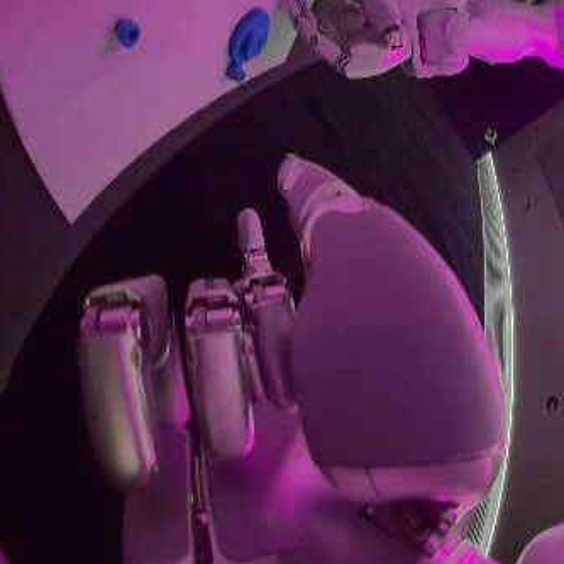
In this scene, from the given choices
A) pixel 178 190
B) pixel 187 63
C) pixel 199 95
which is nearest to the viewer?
pixel 187 63

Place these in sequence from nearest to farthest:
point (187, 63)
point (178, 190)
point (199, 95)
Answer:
point (187, 63)
point (199, 95)
point (178, 190)

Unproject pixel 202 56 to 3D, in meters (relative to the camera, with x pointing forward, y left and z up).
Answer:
(0.187, 0.091, 0.185)

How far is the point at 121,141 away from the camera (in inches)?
6.93

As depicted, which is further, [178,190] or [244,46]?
[178,190]

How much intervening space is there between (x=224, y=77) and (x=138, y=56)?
5.71 inches

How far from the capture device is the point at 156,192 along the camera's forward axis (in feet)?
0.916

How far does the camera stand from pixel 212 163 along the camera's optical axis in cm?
32.9

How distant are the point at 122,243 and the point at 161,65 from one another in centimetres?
17.5

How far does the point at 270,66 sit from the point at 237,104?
7.7 cm

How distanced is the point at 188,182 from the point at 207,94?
103 mm

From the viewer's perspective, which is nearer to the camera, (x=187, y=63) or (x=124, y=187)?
(x=187, y=63)

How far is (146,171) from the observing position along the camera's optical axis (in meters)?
0.264

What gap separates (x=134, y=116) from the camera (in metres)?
0.171

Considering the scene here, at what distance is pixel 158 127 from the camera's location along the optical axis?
21.5 centimetres

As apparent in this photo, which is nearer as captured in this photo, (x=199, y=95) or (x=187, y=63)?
(x=187, y=63)

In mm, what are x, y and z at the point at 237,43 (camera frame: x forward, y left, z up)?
(199, 58, 210)

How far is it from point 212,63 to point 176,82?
0.163ft

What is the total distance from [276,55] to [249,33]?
0.139 meters

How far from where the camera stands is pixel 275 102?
40.9cm

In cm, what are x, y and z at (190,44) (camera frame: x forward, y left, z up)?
(16.3, 9.5, 17.5)

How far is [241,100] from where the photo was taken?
1.166 ft

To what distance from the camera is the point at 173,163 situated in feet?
0.958
